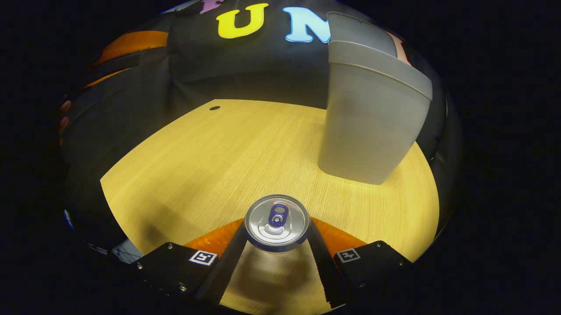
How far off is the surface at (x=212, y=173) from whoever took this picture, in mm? Roughly 286 millimetres.
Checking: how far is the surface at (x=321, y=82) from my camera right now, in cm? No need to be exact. It's about 49 centimetres away.
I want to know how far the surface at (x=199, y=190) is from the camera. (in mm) The camera is 251 millimetres from the surface at (x=199, y=190).
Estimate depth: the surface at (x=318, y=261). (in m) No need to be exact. Around 0.08 metres.
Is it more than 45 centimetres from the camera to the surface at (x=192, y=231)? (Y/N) N
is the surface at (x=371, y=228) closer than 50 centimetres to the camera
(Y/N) Y
